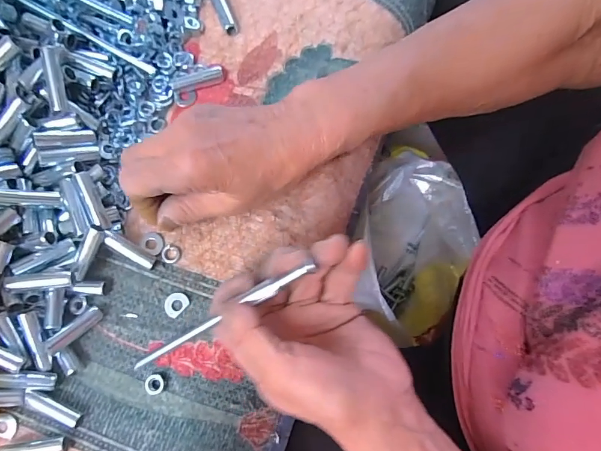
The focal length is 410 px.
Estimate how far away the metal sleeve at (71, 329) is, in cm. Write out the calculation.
Edge pixels: (47, 351), (100, 310)
True span ~ 4.7 cm
Apparent span = sqrt((100 - 47)**2 + (351 - 310)**2) = 67 px
Distance from the camera = focal length * true span / apparent span = 410 * 4.7 / 67 = 28.8 cm
